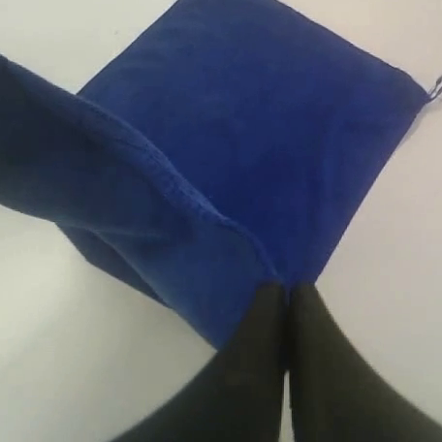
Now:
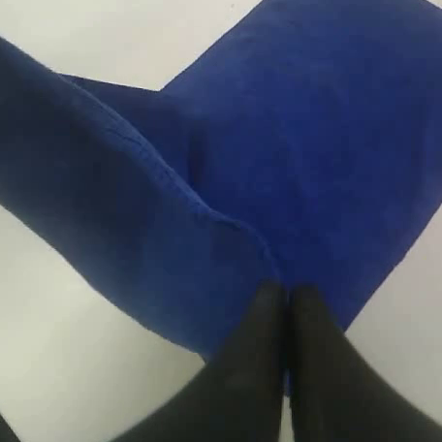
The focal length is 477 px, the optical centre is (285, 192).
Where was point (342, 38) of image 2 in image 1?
[236, 66]
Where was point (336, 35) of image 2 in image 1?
[230, 63]
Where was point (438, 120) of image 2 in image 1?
[334, 152]
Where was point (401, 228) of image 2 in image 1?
[301, 267]
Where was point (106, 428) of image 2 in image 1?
out of view
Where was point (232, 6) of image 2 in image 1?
[117, 32]
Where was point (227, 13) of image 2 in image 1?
[112, 39]
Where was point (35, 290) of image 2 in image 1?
out of view
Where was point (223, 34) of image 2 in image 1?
[108, 63]
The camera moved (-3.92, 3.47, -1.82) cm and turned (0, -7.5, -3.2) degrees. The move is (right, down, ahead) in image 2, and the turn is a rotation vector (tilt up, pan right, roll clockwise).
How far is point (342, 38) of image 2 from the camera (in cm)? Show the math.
In image 1: (236, 66)
Lens distortion: small
Corrected for the turn = (236, 66) rotated by (0, 7.5, 3.2) degrees = (306, 66)
Disparity in x = 306 - 342 = -36 px
Pixels from centre = 306 - 285 = 21 px
Depth = (focal length * move right - pixels from centre * move ahead) / disparity = (477 * (-3.92) - 21 * (-1.82)) / (-36) = (-1869.84 - (-38.22)) / (-36) = -1831.62 / (-36) = 50.9 cm
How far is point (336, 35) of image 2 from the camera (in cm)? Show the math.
In image 1: (230, 63)
Lens distortion: small
Corrected for the turn = (230, 63) rotated by (0, 7.5, 3.2) degrees = (300, 63)
Disparity in x = 300 - 336 = -36 px
Pixels from centre = 300 - 285 = 15 px
Depth = (focal length * move right - pixels from centre * move ahead) / disparity = (477 * (-3.92) - 15 * (-1.82)) / (-36) = (-1869.84 - (-27.3)) / (-36) = -1842.54 / (-36) = 51.2 cm
